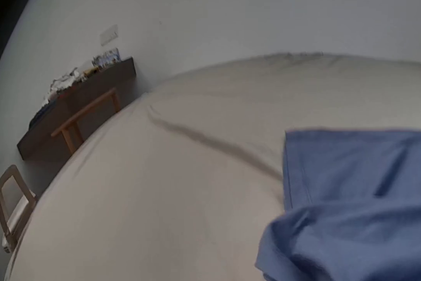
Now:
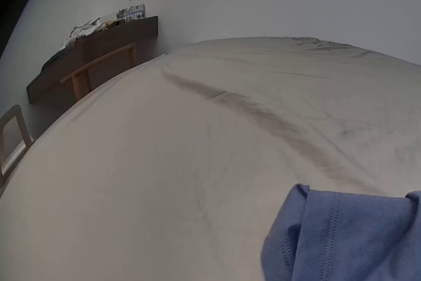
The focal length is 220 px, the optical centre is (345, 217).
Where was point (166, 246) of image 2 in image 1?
[188, 267]
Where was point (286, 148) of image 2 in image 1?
[266, 177]
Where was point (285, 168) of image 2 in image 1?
[266, 195]
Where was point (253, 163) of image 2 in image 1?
[241, 194]
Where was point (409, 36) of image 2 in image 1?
[376, 33]
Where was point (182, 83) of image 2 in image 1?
[171, 126]
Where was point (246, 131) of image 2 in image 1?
[233, 167]
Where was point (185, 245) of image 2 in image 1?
[202, 264]
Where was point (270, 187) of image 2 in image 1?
[257, 212]
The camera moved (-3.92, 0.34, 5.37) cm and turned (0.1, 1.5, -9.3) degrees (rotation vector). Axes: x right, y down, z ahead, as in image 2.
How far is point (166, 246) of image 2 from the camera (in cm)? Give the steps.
In image 1: (188, 267)
Lens distortion: too large to triangulate
Depth by eye ~ 12.2 cm
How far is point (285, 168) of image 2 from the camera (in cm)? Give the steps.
In image 1: (266, 195)
Lens distortion: small
With the camera's turn undone = (266, 195) rotated by (-0.1, -1.5, 9.3) degrees = (264, 182)
Parallax in x = 264 - 285 = -21 px
Pixels from centre = 264 - 345 = -81 px
Depth = (focal length * move right - pixels from centre * move ahead) / parallax = (220 * (-3.92) - (-81) * 5.37) / (-21) = (-862.4 - (-434.97)) / (-21) = -427.43 / (-21) = 20.4 cm
